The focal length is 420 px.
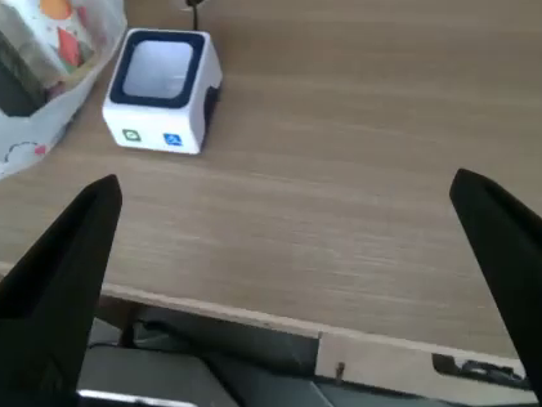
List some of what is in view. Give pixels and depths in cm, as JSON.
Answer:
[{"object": "wooden counter", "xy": [419, 133], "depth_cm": 44.2}, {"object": "white scanner", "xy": [161, 88], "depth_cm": 41.3}, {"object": "drink bottle", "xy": [45, 4], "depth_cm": 42.3}]

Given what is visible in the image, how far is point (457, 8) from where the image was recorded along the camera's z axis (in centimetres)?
52.3

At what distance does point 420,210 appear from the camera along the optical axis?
0.404 metres

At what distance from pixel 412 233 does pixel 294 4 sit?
13.09 inches

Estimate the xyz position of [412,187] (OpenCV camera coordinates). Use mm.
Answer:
(137, -16, 415)

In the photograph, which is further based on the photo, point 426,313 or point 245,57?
point 245,57

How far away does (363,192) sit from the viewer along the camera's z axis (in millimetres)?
414

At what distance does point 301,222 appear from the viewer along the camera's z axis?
40.2 cm

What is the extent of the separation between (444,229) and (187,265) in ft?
0.789

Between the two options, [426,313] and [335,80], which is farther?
[335,80]

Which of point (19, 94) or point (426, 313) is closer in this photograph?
point (426, 313)

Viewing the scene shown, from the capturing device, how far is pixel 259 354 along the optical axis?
1020 millimetres

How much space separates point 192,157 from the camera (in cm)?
43.9

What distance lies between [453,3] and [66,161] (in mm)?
497

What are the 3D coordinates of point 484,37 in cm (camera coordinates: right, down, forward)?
(24.7, -19.2, 49.9)

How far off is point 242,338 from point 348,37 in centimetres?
76.9

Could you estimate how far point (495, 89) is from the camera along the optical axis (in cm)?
46.5

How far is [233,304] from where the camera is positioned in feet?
1.220
